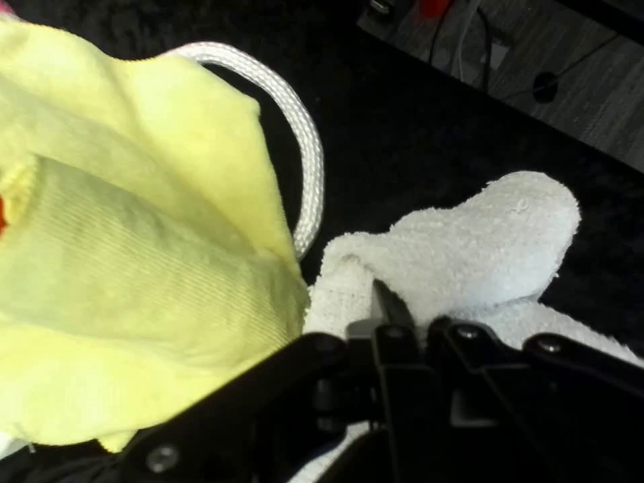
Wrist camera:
Work out how far the yellow cloth near 137,248 is from the camera's viewpoint.
A: 67 inches
B: 7 inches
C: 32 inches
D: 15 inches
B
Could you estimate how far the towel near 487,242 is from the camera?
A: 6 inches
B: 13 inches
C: 9 inches
A
What's nearer the camera in this picture, the spot at 379,145 or the spot at 173,354?
A: the spot at 173,354
B: the spot at 379,145
A
What is the distance between the camera and the spot at 21,136?
A: 2 inches
B: 8 inches
C: 4 inches
B
Figure out whether the spot at 430,347 or the spot at 0,98 is nearer the camera.
A: the spot at 430,347
B: the spot at 0,98
A
How much distance separates the camera from the spot at 142,115?
A: 7 inches
B: 11 inches
C: 18 inches
D: 4 inches
B
Give me the range from the camera to the spot at 573,360.
A: 5 inches
B: 12 inches
C: 7 inches
D: 3 inches
A
Distance from the yellow cloth near 137,248 to the towel near 487,242?
A: 5 inches
B: 7 inches
C: 3 inches
D: 2 inches
A
